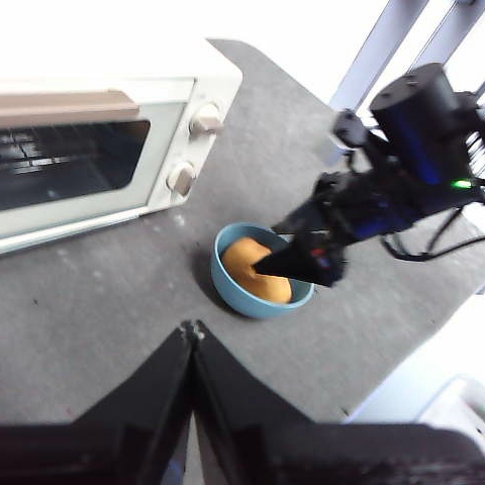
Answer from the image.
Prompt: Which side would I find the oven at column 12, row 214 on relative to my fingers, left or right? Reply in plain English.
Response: Relative to the end effector, the oven at column 12, row 214 falls on the left.

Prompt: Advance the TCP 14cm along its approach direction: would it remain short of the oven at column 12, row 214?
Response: Yes

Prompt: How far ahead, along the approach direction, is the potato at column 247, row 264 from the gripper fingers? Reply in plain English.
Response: In the pointing direction, the distance still to close between the jaws and the potato at column 247, row 264 is 35.8cm.

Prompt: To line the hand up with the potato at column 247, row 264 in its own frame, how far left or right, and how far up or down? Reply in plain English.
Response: To center the potato at column 247, row 264 on the tool axis, the gripper moves 6.0cm to the right and 12.7cm down.

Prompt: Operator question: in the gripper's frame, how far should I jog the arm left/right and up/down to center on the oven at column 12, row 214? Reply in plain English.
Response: In the tool frame, pointing the fingers straight at the oven at column 12, row 214 calls for a shift of 16.3cm to the left and 5.1cm down.

